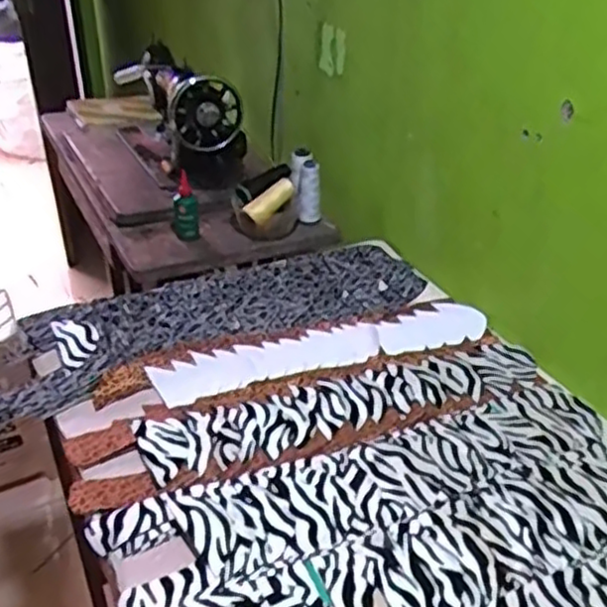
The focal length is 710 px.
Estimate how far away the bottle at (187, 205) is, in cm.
125.5
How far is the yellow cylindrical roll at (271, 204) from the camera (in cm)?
128.4
